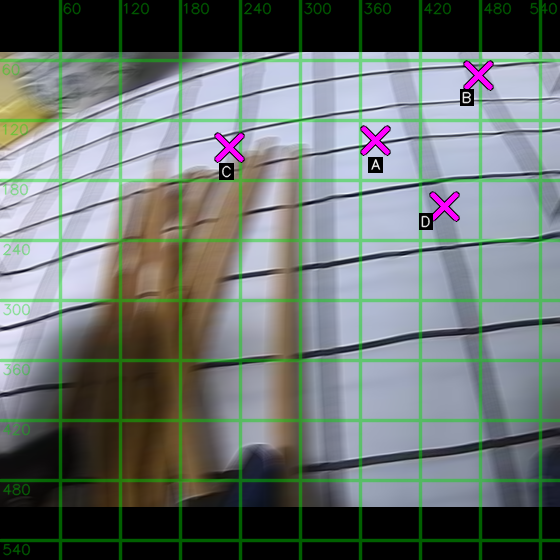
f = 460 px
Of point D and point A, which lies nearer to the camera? Point D, by the look of it.
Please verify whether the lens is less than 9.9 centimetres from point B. no
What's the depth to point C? It's roughly 25.3 centimetres from the lens.
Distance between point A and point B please I get 9.4 centimetres.
